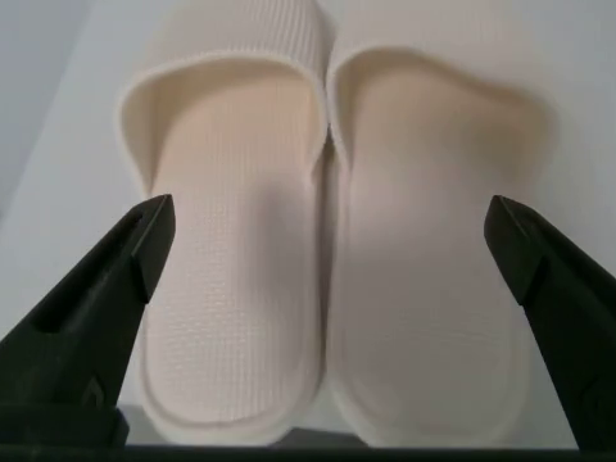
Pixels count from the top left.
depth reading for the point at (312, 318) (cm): 18.5
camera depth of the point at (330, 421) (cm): 17.8
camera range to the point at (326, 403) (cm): 18.2
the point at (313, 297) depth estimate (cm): 18.9
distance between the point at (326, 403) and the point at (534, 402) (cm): 8.6
